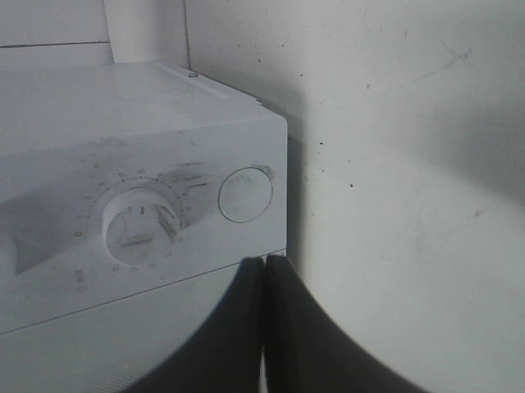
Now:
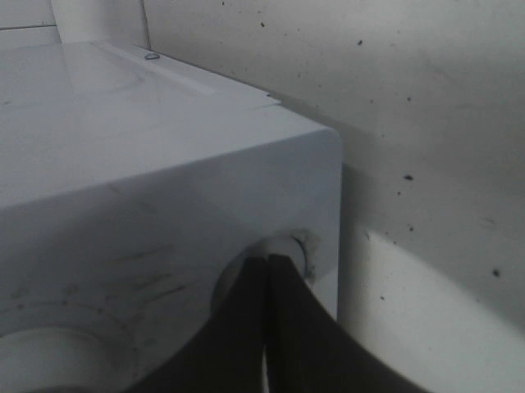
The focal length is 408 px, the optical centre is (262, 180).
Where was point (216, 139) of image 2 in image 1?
[225, 117]
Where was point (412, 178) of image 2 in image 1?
[322, 144]
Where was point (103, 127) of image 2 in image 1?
[171, 110]
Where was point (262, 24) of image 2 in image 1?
[259, 60]
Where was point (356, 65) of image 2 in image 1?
[300, 86]
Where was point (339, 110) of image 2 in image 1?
[294, 110]
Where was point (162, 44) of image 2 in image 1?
[198, 66]
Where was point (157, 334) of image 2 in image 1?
[192, 205]
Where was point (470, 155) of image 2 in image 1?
[340, 130]
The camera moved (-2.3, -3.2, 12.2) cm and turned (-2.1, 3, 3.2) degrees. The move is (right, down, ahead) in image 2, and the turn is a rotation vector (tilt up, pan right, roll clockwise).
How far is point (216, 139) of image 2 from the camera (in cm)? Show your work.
Same point in image 1: (225, 117)
Lens distortion: small
Corrected for the turn = (225, 117) rotated by (2.1, -3, -3.2) degrees = (199, 104)
Shift in y = 104 - 139 = -35 px
Pixels from centre = 104 - 180 = -76 px
Depth = (focal length * move down - pixels from centre * move ahead) / shift = (408 * (-3.2) - (-76) * 12.2) / (-35) = (-1305.6 - (-927.2)) / (-35) = -378.4 / (-35) = 10.8 cm
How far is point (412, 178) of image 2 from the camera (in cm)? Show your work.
Same point in image 1: (322, 144)
Lens distortion: small
Corrected for the turn = (322, 144) rotated by (2.1, -3, -3.2) degrees = (298, 126)
Shift in x = 298 - 412 = -114 px
Pixels from centre = 298 - 262 = 36 px
Depth = (focal length * move right - pixels from centre * move ahead) / shift = (408 * (-2.3) - 36 * 12.2) / (-114) = (-938.4 - 439.2) / (-114) = -1377.6 / (-114) = 12.1 cm
